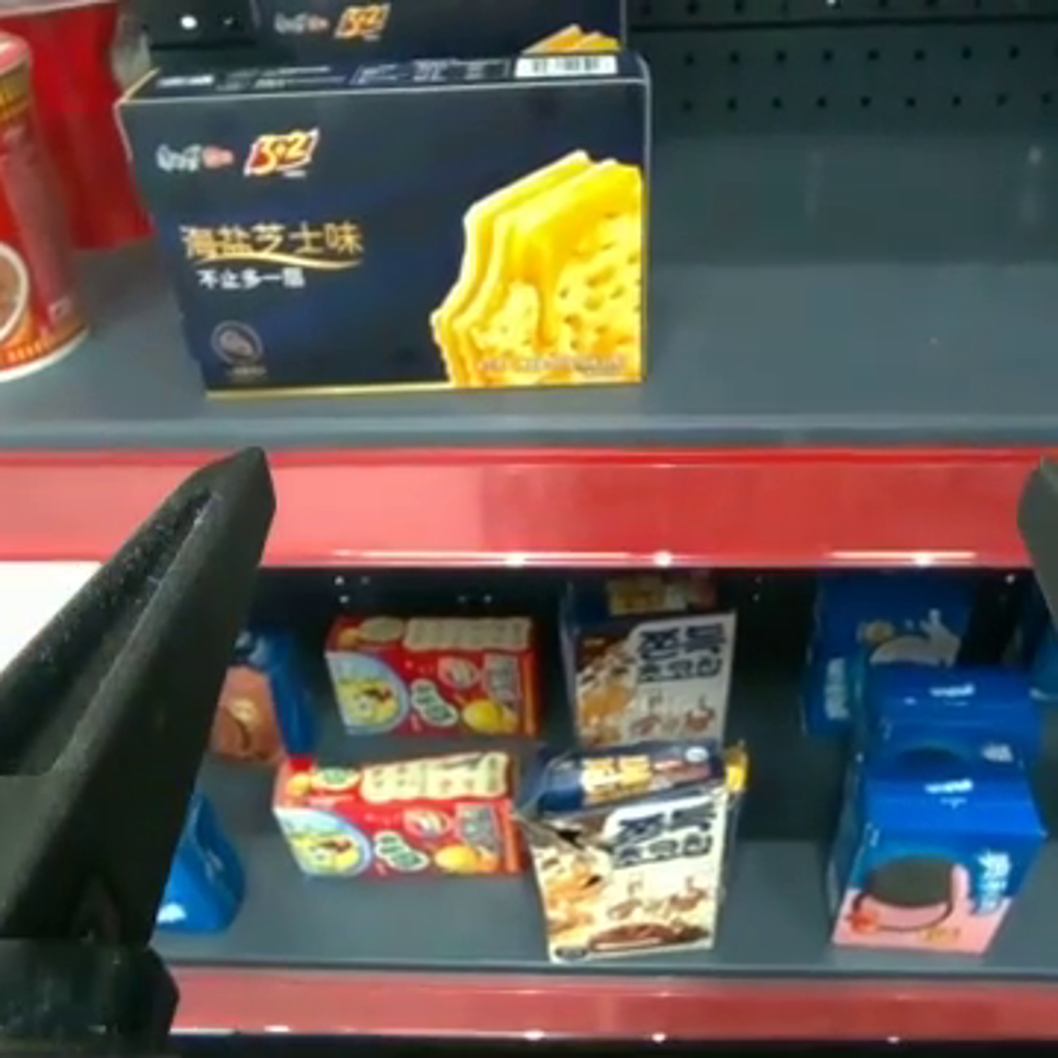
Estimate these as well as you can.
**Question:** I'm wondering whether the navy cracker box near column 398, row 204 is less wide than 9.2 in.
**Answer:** Yep.

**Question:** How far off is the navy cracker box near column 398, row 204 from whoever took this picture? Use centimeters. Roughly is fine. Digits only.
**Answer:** 30

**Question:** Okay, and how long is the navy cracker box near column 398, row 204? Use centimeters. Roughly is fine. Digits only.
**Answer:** 16

